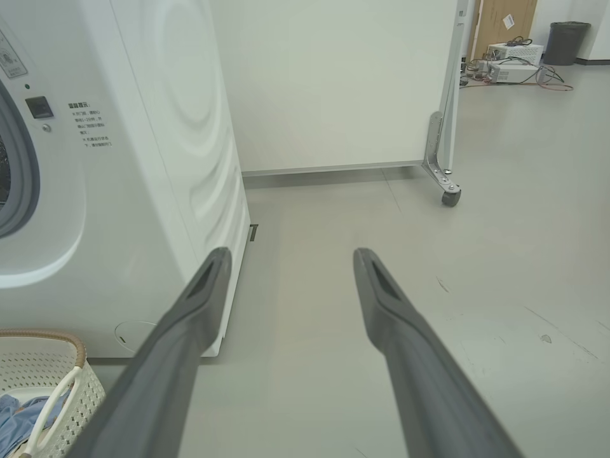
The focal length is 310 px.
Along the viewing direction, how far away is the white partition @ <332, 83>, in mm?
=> It's about 917 millimeters away.
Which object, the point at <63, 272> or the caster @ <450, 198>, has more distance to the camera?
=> The caster @ <450, 198>, it's more distant.
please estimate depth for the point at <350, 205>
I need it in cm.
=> Depth: 102 centimeters.
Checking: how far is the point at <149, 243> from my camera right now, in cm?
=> Roughly 39 centimeters.
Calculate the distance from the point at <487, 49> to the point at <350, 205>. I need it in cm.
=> ~243 centimeters
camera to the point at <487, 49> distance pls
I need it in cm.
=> It's 260 centimeters away.
